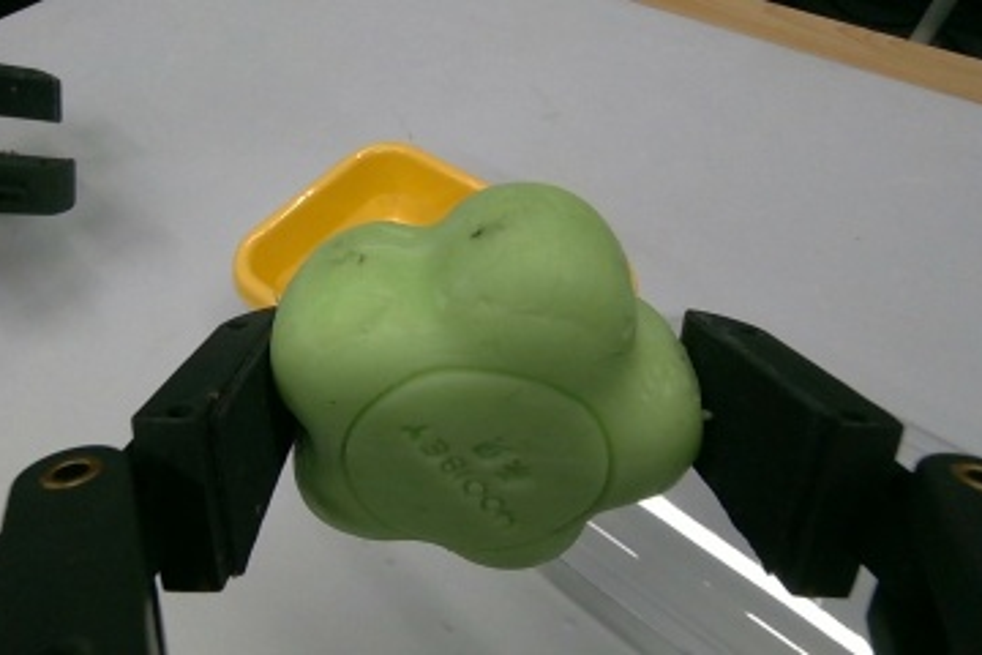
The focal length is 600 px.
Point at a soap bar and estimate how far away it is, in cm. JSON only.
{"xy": [486, 388], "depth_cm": 7.3}
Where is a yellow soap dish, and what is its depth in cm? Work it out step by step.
Location: (391, 184)
Edge pixels: (236, 268), (443, 163)
Span in the image = √((443 - 236)² + (268 - 163)²) = 232 px
Actual span ≈ 8.9 cm
Depth = focal length · actual span / span in the image = 600 · 8.9 / 232 = 23.0 cm
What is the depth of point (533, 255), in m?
0.07
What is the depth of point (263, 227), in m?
0.22
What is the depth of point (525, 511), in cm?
8.3
